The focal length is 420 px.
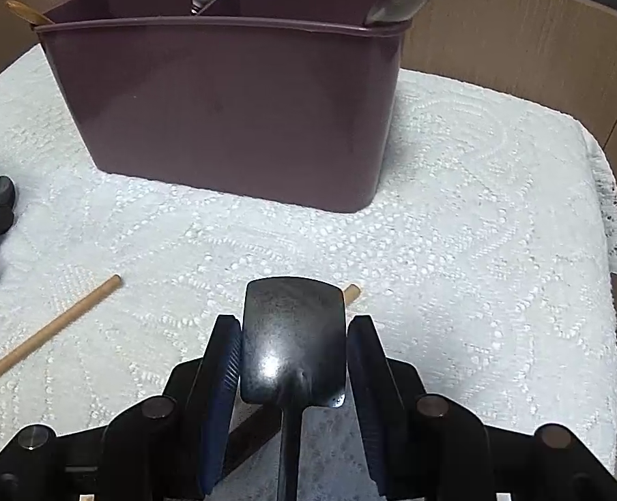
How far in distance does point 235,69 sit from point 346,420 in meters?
0.15

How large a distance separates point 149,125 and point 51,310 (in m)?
0.11

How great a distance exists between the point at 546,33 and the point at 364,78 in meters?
0.21

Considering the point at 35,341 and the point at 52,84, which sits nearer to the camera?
the point at 35,341

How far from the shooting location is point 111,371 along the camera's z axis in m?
0.17

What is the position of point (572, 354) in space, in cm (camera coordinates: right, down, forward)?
(12.7, 5.2, 16.9)

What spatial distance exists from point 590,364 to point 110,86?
0.27 metres

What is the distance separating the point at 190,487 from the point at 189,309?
12.6 cm

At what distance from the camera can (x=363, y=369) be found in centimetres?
9.5

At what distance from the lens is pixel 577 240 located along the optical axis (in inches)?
8.14

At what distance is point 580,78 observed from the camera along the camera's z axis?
262 millimetres

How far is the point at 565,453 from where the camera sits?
0.204ft

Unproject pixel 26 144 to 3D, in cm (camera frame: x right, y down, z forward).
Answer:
(-21.3, -7.7, 25.9)

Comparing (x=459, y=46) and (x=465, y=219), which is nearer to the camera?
(x=465, y=219)

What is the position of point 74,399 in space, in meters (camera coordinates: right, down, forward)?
(-0.103, 0.068, 0.158)

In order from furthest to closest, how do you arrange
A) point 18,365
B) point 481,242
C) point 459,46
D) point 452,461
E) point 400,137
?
point 459,46, point 400,137, point 481,242, point 18,365, point 452,461

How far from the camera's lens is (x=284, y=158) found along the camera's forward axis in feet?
0.64

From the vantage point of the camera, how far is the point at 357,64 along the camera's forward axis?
0.15m

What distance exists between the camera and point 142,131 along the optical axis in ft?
0.66

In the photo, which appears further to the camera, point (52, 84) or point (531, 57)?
point (52, 84)

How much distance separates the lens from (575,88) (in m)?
0.27

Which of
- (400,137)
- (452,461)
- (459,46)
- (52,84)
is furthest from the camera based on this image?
(52,84)

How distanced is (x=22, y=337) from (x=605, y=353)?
0.954 feet
